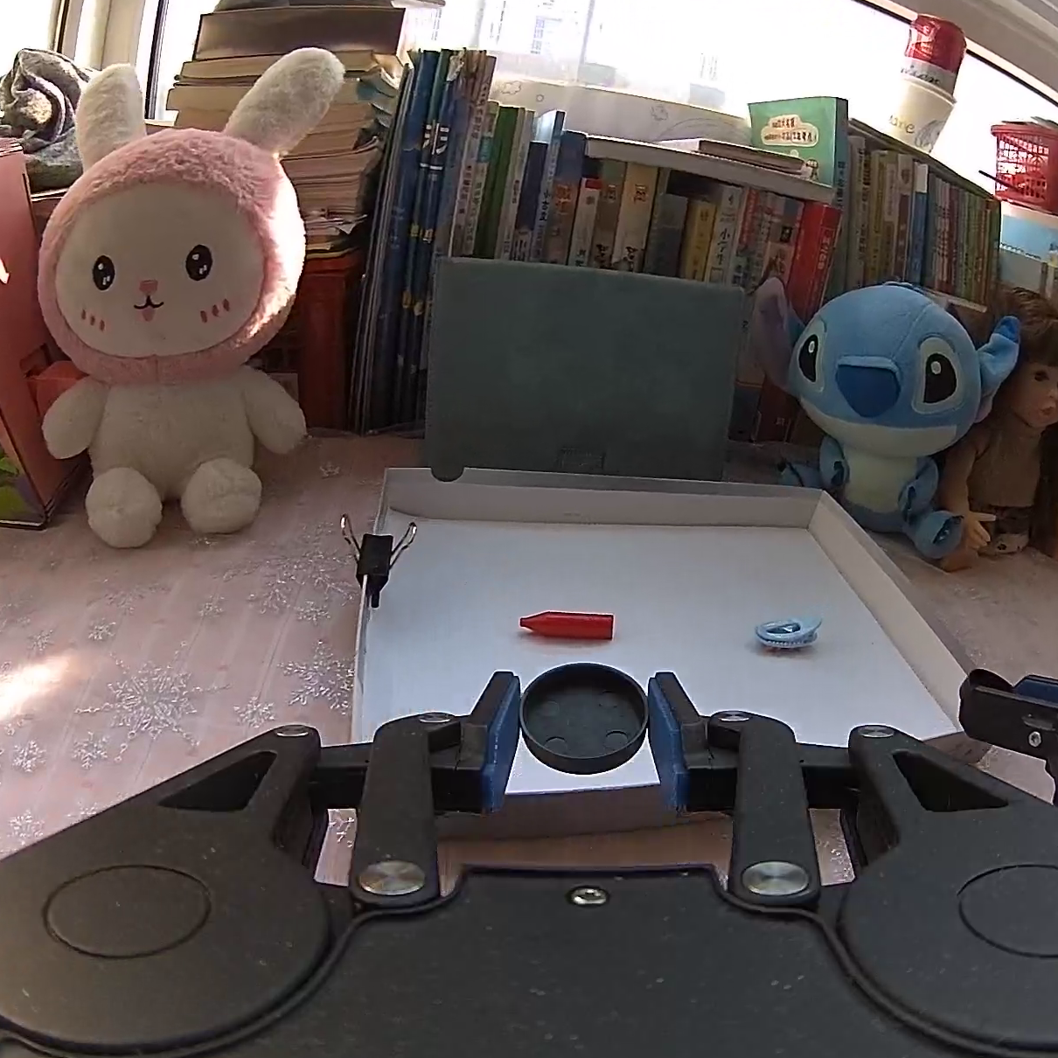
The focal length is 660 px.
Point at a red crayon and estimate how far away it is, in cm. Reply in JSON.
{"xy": [560, 625], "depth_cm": 31.5}
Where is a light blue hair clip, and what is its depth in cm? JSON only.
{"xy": [783, 633], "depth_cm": 33.5}
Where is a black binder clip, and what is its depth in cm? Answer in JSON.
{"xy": [375, 553], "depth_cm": 29.9}
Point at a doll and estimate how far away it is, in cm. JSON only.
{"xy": [1002, 475], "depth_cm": 47.7}
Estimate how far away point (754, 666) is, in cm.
32.6
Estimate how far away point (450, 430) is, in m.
0.43
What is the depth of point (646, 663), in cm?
31.6
